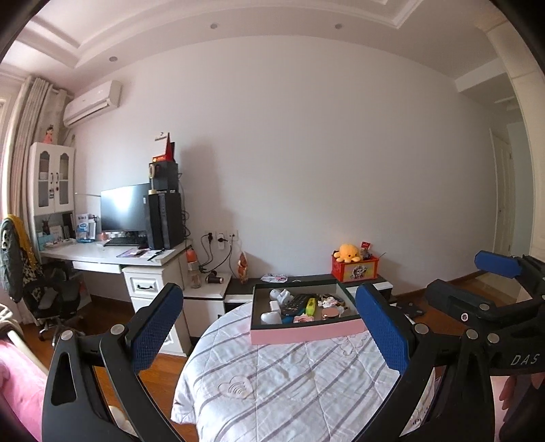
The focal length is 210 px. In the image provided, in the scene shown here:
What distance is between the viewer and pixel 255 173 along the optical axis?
1.51 m

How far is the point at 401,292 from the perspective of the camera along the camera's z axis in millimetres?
1660

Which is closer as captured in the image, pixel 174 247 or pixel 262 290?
pixel 262 290

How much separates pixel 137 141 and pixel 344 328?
1.92 m

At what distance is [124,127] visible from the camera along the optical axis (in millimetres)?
1442

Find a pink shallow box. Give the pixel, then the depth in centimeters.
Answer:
[307,335], 42.9 centimeters

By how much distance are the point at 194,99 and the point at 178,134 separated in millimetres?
327

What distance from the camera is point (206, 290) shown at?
1.29 metres

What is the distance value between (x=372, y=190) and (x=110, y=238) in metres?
2.29

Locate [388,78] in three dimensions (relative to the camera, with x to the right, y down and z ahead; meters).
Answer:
(1.171, -1.411, 1.417)

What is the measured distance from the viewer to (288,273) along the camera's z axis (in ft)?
5.25

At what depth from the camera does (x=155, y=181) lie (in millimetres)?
1220

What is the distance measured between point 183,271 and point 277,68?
5.768ft

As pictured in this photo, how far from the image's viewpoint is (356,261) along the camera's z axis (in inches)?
54.41

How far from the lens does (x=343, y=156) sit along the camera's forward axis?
150.7cm

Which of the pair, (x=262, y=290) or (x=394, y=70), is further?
(x=394, y=70)

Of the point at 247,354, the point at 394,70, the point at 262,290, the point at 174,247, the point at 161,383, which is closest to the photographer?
the point at 247,354

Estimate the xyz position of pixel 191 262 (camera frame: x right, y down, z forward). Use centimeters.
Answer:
(-49.1, 25.3, 128.6)
